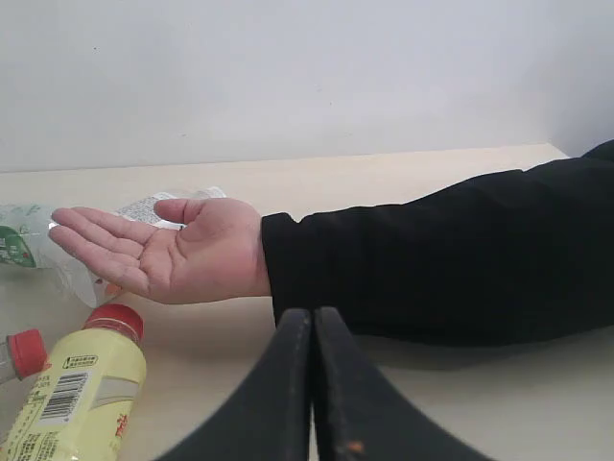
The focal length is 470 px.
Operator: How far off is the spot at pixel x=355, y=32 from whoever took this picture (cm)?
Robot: About 61.8 cm
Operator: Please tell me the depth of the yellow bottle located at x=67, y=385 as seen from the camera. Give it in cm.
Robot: About 27.3 cm
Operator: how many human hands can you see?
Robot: just one
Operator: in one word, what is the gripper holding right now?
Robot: nothing
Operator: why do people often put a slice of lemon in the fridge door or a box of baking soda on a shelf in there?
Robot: it helps cut down on bad smells inside the fridge.
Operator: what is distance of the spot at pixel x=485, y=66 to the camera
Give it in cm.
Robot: About 65.4 cm
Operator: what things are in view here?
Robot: there's an open hand with a black sleeve, a yellow bottle with a red cap, part of another red-capped item, some clear and green plastic packaging, a pale table and a wall.
